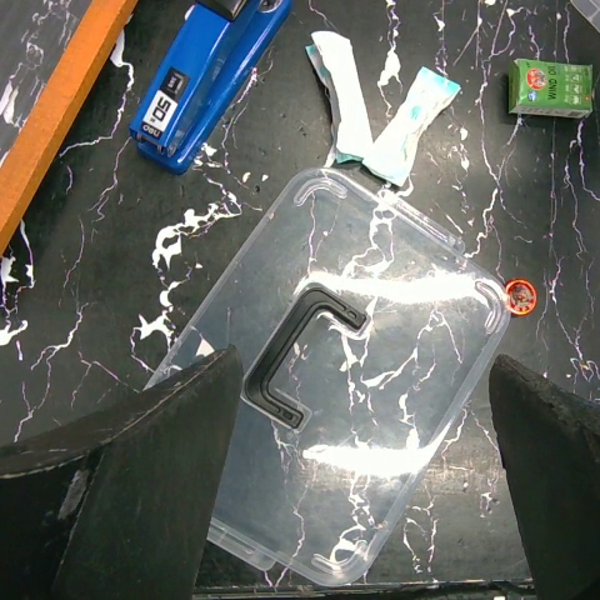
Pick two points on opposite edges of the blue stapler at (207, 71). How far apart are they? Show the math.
Actual size ~ 4.9 cm
Opposite edges: (172, 48), (238, 91)
Size in the image = sqrt((238 - 172)**2 + (91 - 48)**2) = 79 px
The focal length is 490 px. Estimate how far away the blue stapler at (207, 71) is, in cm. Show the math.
Distance from the camera = focal length * actual size / size in the image = 490 * 4.9 / 79 = 30.4 cm
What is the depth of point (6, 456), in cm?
7.1
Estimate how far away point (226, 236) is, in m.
0.31
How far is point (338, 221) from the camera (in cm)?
32.4
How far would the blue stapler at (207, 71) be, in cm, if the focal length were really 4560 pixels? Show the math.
Distance from the camera = focal length * actual size / size in the image = 4560 * 4.9 / 79 = 282.8 cm
